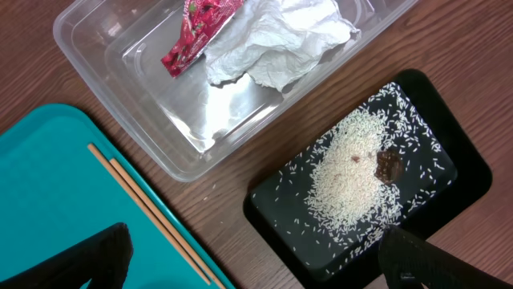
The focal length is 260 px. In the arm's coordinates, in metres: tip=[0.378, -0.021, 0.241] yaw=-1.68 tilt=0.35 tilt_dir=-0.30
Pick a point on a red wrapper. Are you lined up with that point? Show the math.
Red wrapper: pixel (207, 13)
Going straight down, the gripper lands at: (241, 153)
Error right in the picture ~ -0.040 m
Error up in the picture ~ 0.162 m
Picture right, in the arm's axes = (cos(yaw), sin(yaw)) = (cos(-1.68), sin(-1.68)) = (-0.109, -0.994)
Picture up, in the arm's axes = (-sin(yaw), cos(yaw)) = (0.994, -0.109)
Move = error right * picture right + error up * picture up = -0.040 * (-0.109, -0.994) + 0.162 * (0.994, -0.109) = (0.165, 0.022) m
New position = tip + move = (0.378, -0.021) + (0.165, 0.022) = (0.543, 0.001) m
Length of the move = sqrt(0.165**2 + 0.022**2) = 0.166 m
Lined up (within 0.02 m)? 0.166 >= 0.02, so no
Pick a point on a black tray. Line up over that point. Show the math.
Black tray: pixel (457, 196)
Going straight down, the gripper lands at: (241, 153)
Error right in the picture ~ 0.288 m
Error up in the picture ~ -0.054 m
Picture right, in the arm's axes = (cos(yaw), sin(yaw)) = (cos(-1.68), sin(-1.68)) = (-0.109, -0.994)
Picture up, in the arm's axes = (-sin(yaw), cos(yaw)) = (0.994, -0.109)
Move = error right * picture right + error up * picture up = 0.288 * (-0.109, -0.994) + (-0.054) * (0.994, -0.109) = (-0.085, -0.280) m
New position = tip + move = (0.378, -0.021) + (-0.085, -0.280) = (0.293, -0.301) m
Length of the move = sqrt((-0.085)**2 + (-0.280)**2) = 0.293 m
Lined up before the move (within 0.02 m)? 0.293 >= 0.02, so no
